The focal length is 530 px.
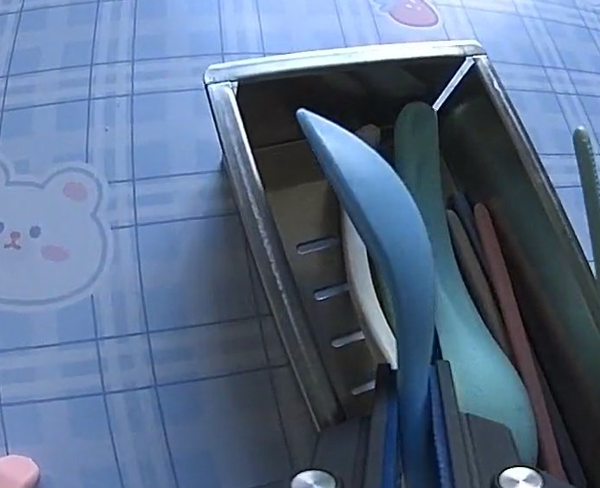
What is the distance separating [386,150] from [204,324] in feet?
0.288

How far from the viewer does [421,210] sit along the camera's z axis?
0.595 feet

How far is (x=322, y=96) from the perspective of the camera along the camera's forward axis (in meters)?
0.166

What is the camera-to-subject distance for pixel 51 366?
14.8 cm

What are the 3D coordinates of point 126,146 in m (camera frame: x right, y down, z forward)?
(-0.062, -0.033, 0.178)

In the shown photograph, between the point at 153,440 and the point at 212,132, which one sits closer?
the point at 153,440

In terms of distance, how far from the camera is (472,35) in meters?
0.233

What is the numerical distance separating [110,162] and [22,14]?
88 millimetres

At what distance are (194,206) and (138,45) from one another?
7.3 centimetres

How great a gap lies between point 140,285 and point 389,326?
7.8 centimetres

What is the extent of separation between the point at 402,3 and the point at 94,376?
8.01 inches

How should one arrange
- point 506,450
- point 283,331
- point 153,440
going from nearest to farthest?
point 506,450 < point 283,331 < point 153,440

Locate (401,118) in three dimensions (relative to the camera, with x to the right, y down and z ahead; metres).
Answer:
(0.035, -0.045, 0.186)

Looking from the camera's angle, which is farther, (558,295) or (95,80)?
(95,80)

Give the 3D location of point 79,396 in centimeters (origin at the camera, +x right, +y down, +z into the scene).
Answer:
(-6.8, 4.4, 14.7)

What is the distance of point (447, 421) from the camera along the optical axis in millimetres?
93

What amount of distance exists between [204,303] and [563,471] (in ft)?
0.431

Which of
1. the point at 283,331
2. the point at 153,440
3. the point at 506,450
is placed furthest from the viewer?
the point at 153,440

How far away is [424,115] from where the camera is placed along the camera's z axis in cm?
18.6

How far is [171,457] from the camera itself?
0.480ft

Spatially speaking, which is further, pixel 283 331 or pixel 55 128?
pixel 55 128

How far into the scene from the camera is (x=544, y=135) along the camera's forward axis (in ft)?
0.720

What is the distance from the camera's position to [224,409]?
154 mm
